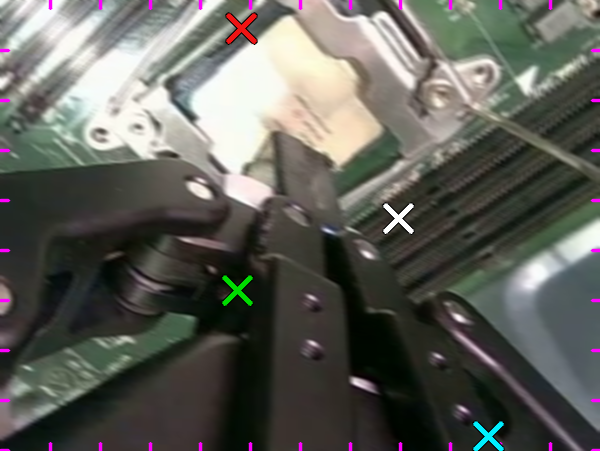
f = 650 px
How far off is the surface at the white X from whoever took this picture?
0.204 meters.
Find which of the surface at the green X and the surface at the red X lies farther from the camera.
The surface at the red X.
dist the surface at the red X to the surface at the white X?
0.076 meters.
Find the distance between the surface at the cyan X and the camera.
0.087 meters.
